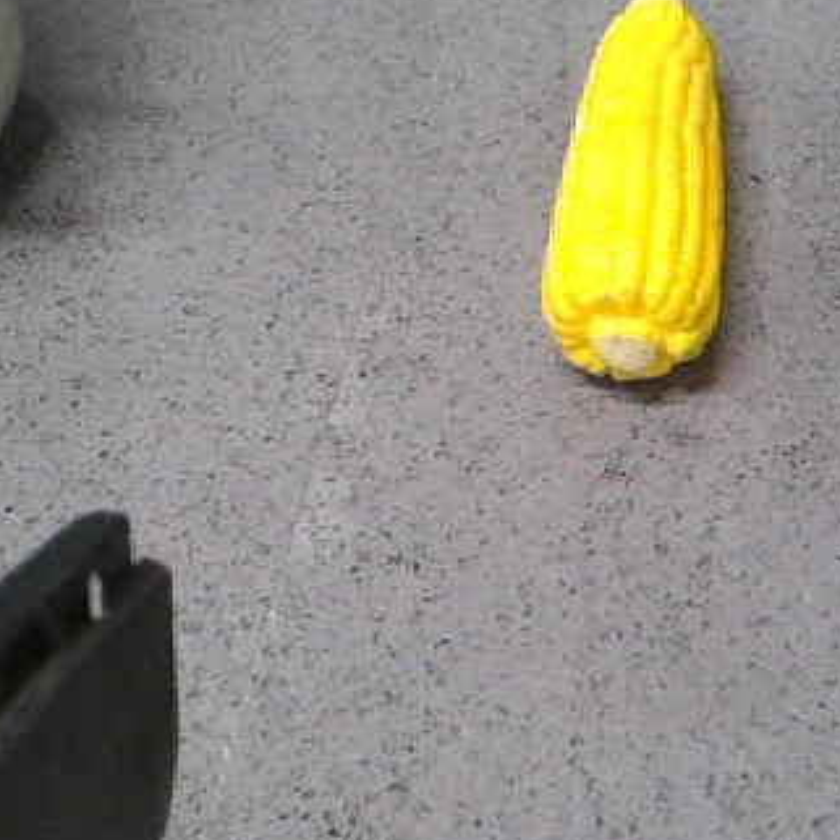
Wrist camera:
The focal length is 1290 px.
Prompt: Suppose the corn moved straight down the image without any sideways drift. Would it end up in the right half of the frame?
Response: Yes

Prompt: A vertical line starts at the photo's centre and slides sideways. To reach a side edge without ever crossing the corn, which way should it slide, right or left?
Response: Left

